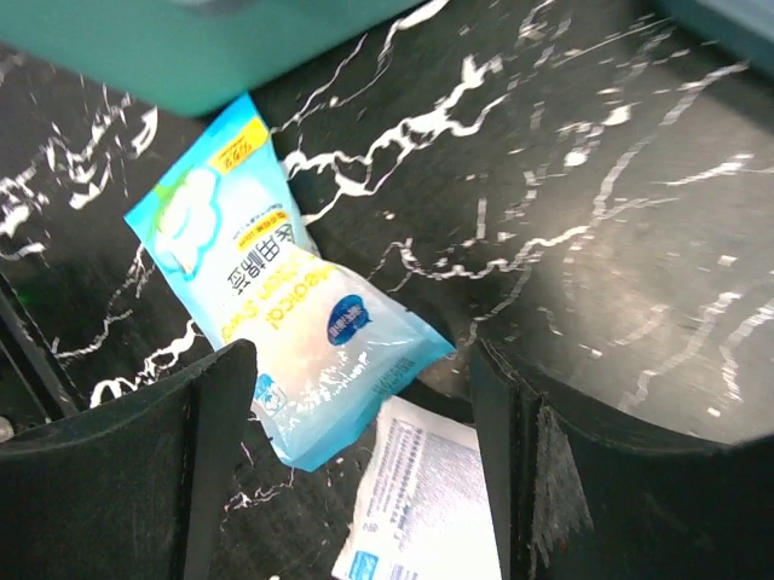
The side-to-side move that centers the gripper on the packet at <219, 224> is seven centimetres left.
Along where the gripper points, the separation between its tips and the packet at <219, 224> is eight centimetres.
